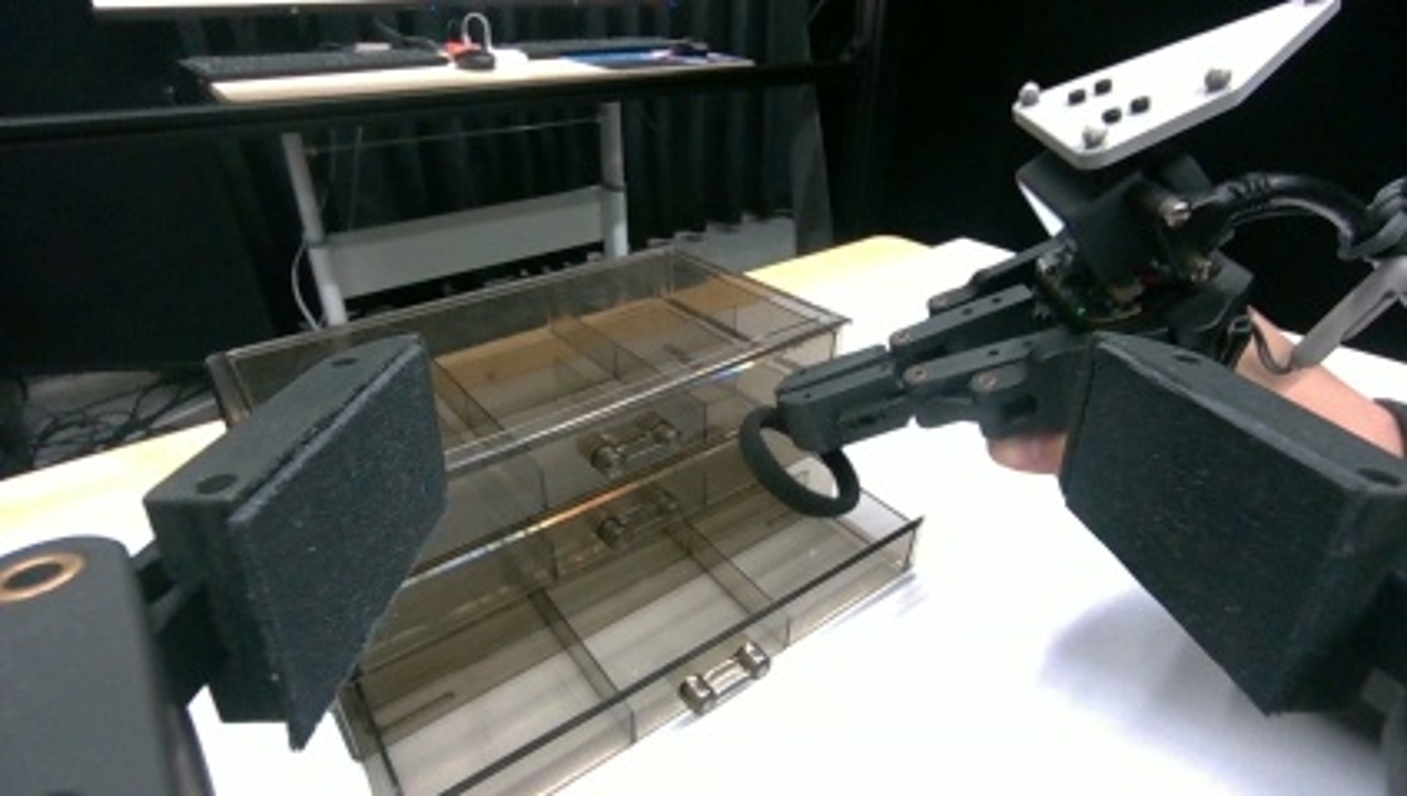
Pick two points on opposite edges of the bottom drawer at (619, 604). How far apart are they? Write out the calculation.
Actual size ≈ 8.4 cm
Edge pixels: (572, 510), (675, 717)
Apparent size = √((675 - 572)² + (717 - 510)²) = 231 px
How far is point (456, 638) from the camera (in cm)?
25.9
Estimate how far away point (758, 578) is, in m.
0.326
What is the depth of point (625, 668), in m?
0.281
